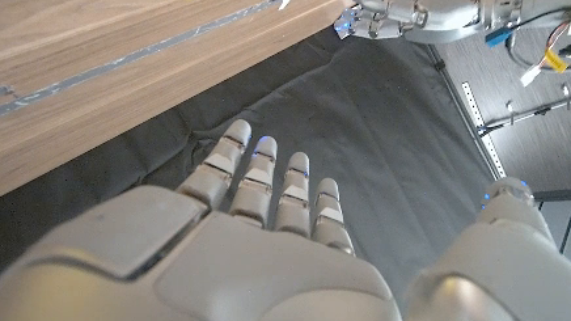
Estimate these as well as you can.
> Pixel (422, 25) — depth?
Looks like 34.5 centimetres.
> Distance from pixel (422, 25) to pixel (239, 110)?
Roughly 42.1 centimetres.
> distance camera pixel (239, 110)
The camera is 66.4 centimetres from pixel (239, 110).
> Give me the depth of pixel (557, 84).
149.2 centimetres, roughly.
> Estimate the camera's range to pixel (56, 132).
Close to 39.9 centimetres.
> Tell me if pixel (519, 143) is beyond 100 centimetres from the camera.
Yep.
